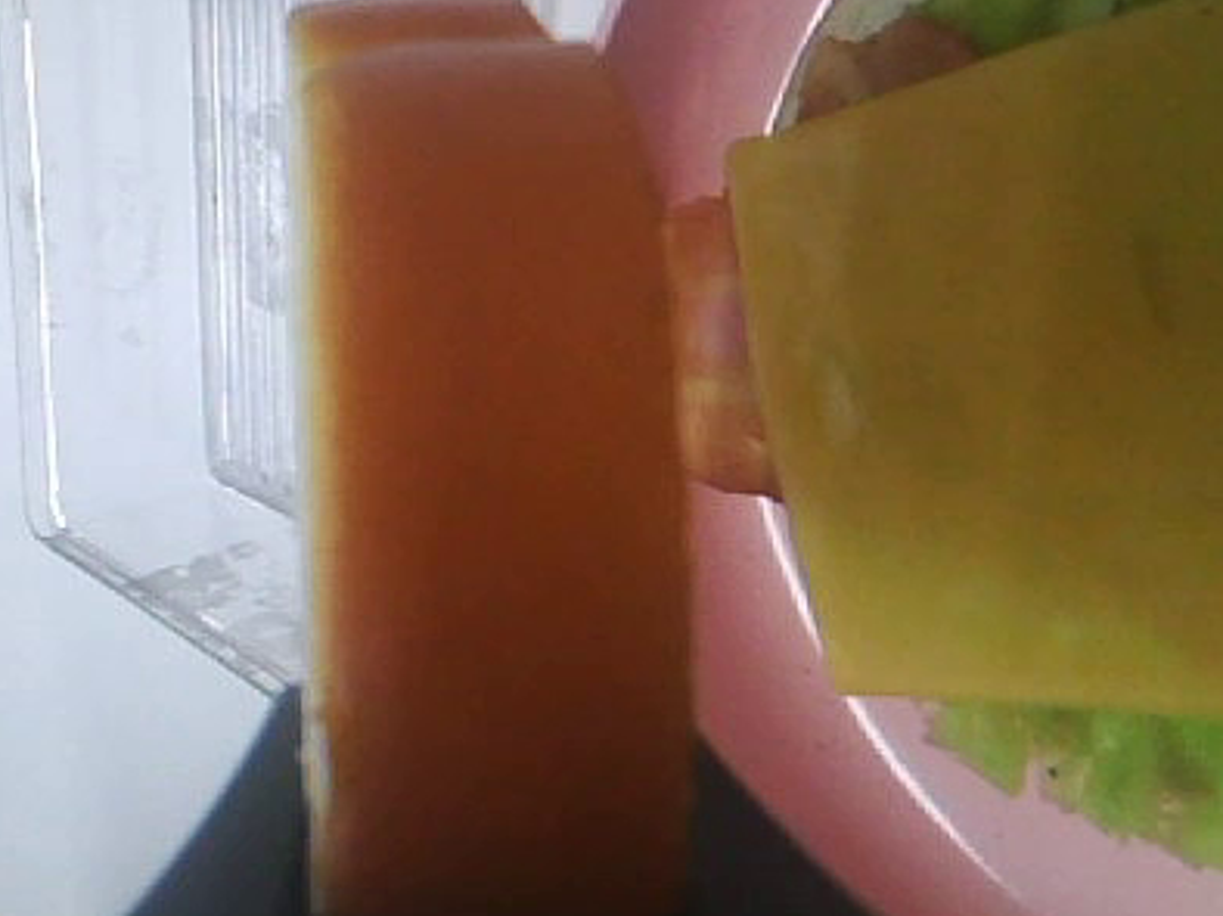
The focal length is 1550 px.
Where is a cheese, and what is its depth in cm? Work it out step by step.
Pixel: (1091, 315)
Edge pixels: (1017, 50), (1187, 711)
Size in the image = √((1187 − 1017)² + (711 − 50)²) = 683 px
True size ≈ 7.9 cm
Distance from the camera = focal length × true size / size in the image = 1550 × 7.9 / 683 = 17.9 cm
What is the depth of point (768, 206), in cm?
22.0
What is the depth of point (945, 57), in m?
0.20
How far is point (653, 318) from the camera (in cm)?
7.8
